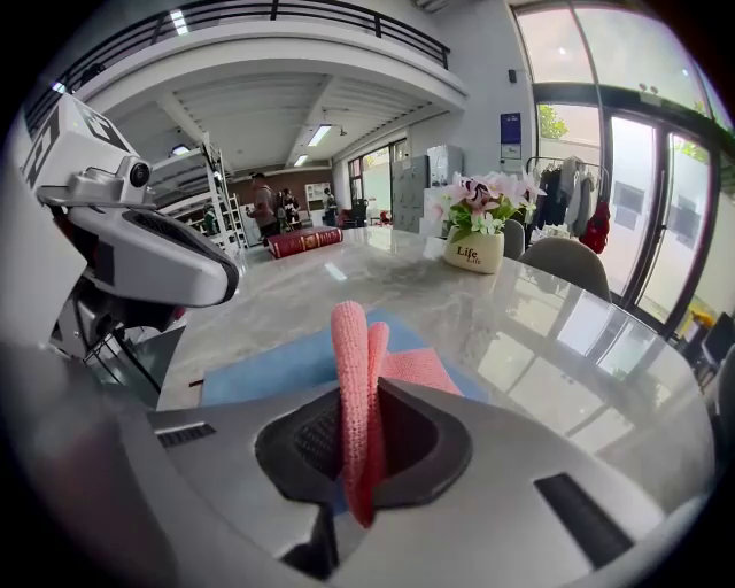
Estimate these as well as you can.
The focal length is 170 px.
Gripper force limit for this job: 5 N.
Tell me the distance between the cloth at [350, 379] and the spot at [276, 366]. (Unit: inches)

about 4.0 inches

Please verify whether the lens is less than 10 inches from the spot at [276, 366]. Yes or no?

yes

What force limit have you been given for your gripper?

5 N

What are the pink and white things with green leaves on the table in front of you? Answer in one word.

Flowers

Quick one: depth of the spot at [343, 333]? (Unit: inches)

about 3.7 inches

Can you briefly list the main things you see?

Table, potted flowers, red book, cloths, robot arm, chairs, people

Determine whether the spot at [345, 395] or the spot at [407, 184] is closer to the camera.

the spot at [345, 395]

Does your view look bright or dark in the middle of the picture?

Bright

